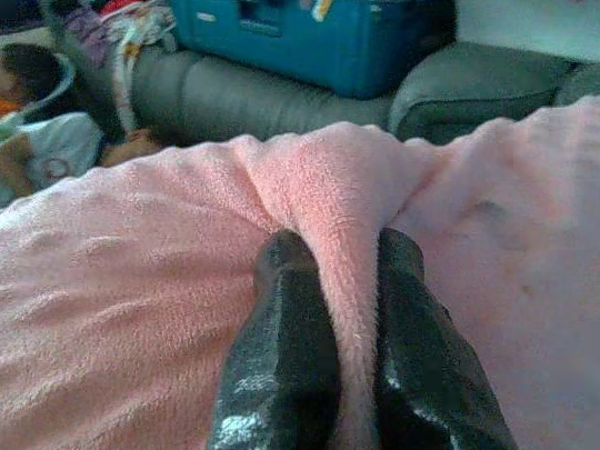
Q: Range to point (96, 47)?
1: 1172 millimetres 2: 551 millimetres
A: 1
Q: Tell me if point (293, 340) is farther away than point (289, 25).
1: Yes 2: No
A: 2
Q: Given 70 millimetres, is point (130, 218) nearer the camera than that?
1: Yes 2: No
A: 2
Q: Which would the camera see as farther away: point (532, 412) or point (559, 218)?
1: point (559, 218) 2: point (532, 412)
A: 1
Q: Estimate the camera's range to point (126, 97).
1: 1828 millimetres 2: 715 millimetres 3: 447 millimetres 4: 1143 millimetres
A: 4
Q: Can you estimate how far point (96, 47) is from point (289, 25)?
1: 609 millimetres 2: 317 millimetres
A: 1
